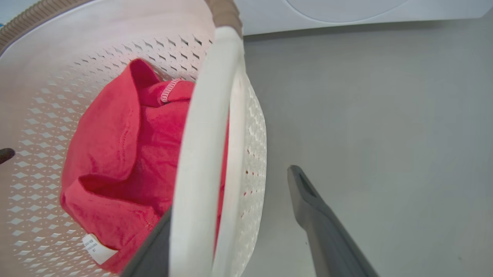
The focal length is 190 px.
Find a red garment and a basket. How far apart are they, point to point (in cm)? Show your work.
Red garment: at (118, 175), depth ~ 15.8 cm
Basket: at (72, 40), depth ~ 14.7 cm
Offset across the image ~ 11.8 cm
Depth offset = 15.8 - 14.7 = 1.1 cm
Distance = sqrt(offset across the image**2 + depth offset**2) = sqrt(11.8**2 + 1.1**2) = 11.9 cm
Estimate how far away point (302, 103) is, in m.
0.203
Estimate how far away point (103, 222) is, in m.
0.152
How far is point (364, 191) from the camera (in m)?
0.175
